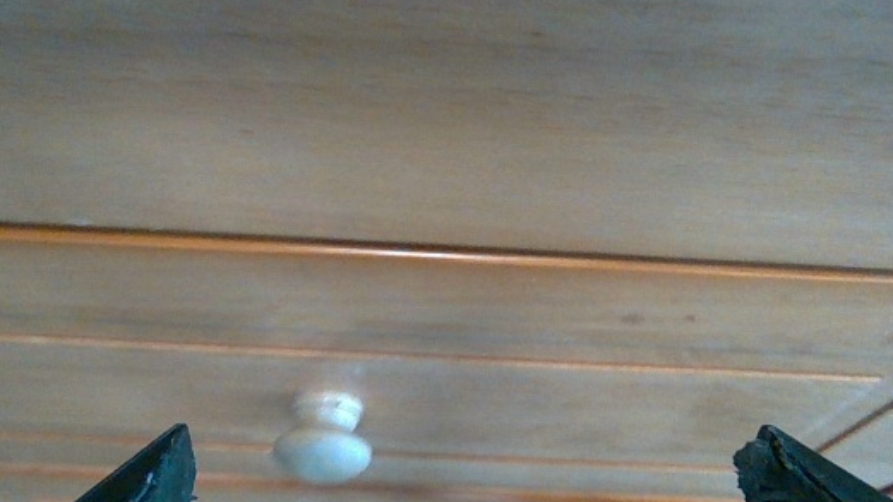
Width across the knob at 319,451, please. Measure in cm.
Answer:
2.0 centimetres
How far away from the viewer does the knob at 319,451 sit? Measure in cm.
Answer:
17.0 centimetres
